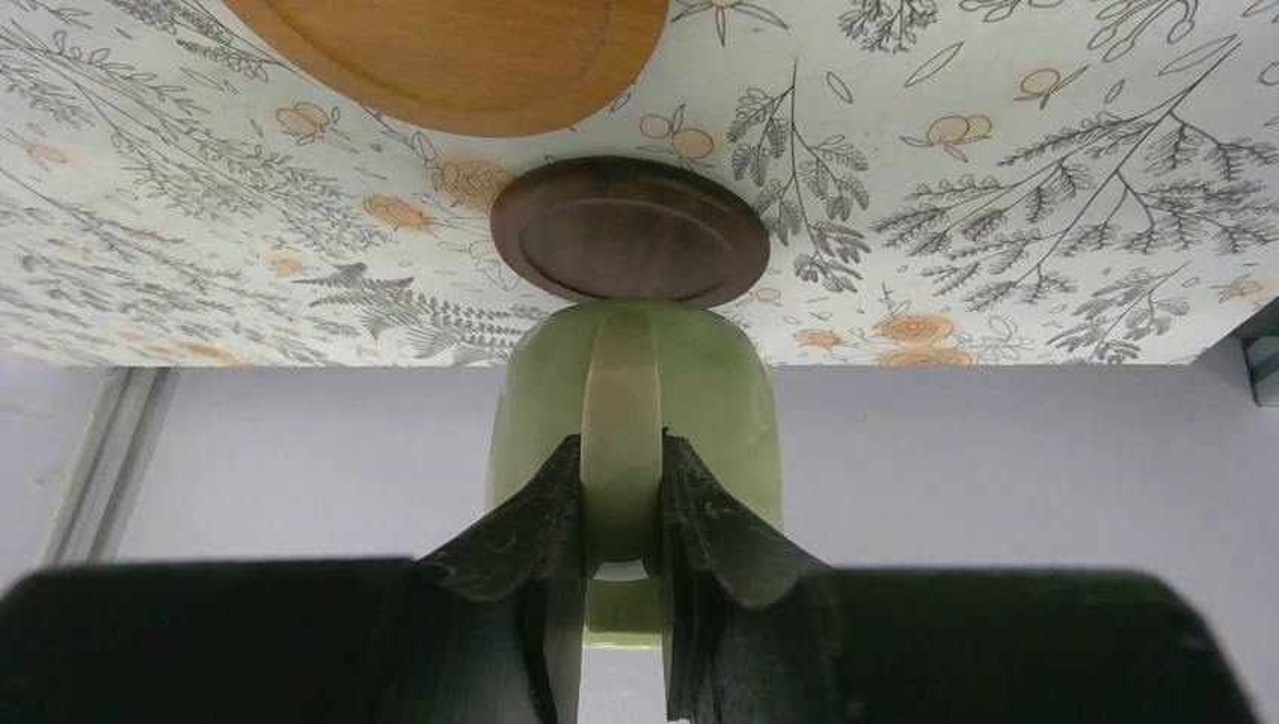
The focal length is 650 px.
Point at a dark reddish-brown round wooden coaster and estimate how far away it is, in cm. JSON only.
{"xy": [614, 227], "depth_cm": 19.4}
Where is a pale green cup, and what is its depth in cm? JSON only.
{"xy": [628, 368], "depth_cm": 12.5}
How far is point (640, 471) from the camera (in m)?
0.113
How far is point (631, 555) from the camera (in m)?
0.112
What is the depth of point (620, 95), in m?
0.151
